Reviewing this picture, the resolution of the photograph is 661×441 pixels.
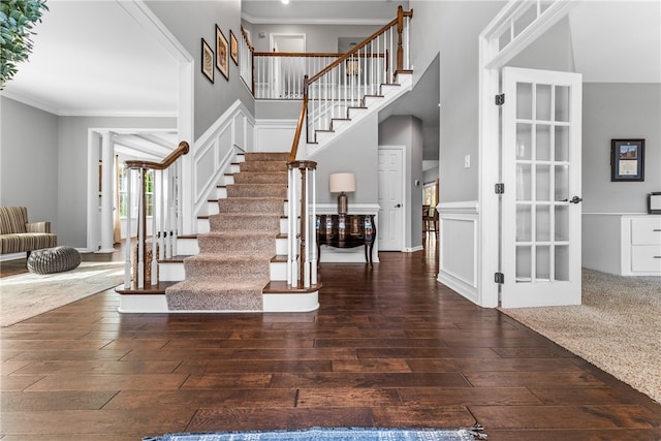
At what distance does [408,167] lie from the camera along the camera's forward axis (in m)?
6.48

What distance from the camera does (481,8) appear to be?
273cm

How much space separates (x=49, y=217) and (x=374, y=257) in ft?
18.9

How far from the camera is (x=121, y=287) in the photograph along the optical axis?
286cm

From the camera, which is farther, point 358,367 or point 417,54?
point 417,54

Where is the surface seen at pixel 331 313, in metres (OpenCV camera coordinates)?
(0.00, 0.68, 2.48)

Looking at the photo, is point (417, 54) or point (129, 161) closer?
point (129, 161)

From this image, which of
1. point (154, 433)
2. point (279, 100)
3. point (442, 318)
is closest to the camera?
point (154, 433)

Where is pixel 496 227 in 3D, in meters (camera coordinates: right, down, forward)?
(1.30, 0.06, 2.67)

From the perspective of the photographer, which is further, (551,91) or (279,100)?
(279,100)

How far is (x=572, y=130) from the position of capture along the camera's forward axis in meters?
2.71

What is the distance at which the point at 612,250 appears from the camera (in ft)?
13.2

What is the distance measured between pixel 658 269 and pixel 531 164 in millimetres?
2667

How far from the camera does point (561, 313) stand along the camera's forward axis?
8.12 feet

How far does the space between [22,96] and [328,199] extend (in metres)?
5.14

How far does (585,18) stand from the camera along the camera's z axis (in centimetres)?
350

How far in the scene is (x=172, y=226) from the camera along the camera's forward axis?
3.18 meters

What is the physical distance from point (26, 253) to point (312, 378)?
6.09m

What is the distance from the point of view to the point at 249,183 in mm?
4391

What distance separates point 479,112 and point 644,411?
215 cm

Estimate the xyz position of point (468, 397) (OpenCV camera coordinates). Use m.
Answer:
(0.55, 0.70, 1.35)

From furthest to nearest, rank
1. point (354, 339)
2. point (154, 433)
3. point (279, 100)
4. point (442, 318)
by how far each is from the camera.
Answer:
point (279, 100) > point (442, 318) > point (354, 339) > point (154, 433)

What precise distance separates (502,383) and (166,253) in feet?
9.08
